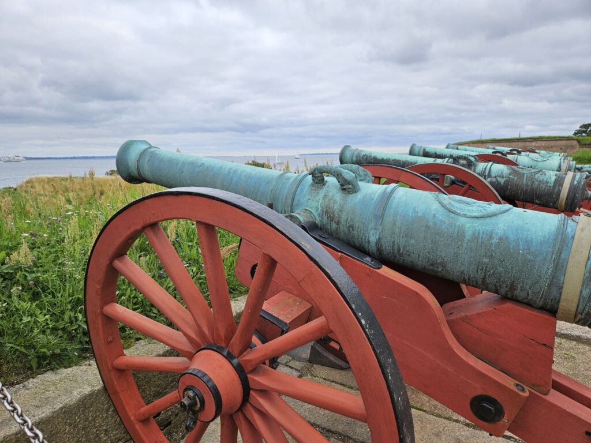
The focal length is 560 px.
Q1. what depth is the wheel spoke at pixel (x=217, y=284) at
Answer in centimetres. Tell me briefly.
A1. Close to 193 cm.

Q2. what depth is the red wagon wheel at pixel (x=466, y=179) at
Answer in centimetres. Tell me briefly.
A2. Close to 460 cm.

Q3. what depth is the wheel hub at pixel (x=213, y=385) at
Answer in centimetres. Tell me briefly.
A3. Close to 183 cm.

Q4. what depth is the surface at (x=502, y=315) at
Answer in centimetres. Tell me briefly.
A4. Close to 200 cm.

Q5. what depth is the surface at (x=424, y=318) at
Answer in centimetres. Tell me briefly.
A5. Close to 203 cm.

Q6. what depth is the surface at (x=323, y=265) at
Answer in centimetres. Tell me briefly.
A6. Close to 167 cm.

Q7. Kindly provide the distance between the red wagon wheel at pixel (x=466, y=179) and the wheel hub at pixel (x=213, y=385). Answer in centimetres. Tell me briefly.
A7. Approximately 335 cm.

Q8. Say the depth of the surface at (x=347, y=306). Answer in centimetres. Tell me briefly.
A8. About 165 cm from the camera.

